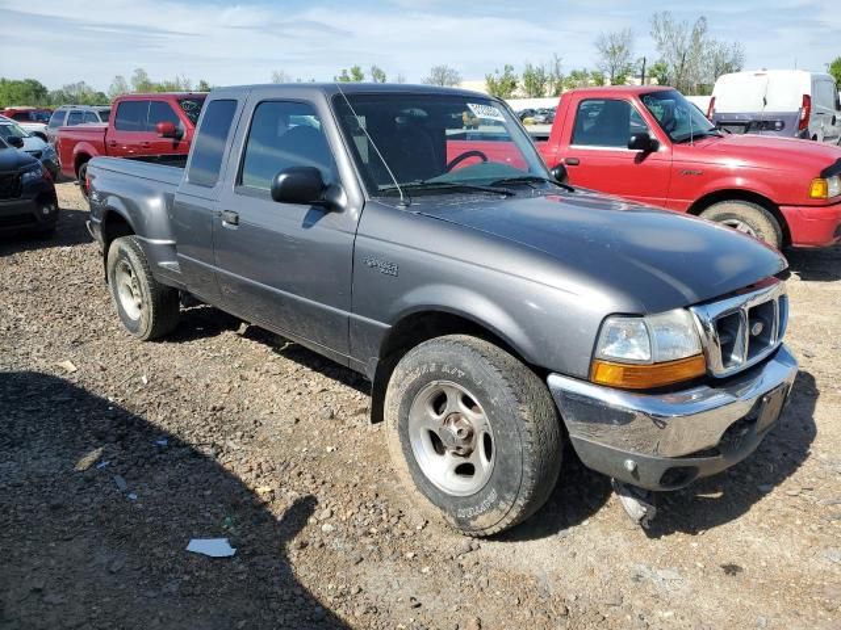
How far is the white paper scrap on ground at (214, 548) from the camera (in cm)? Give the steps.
Edge pixels: (186, 549), (236, 550)
Physical size ≈ 22.0 cm
Apparent size = √((236 - 186)² + (550 - 549)²) = 50 px
Focal length ≈ 690 px
Depth = focal length · physical size / apparent size = 690 · 22.0 / 50 = 303.6 cm
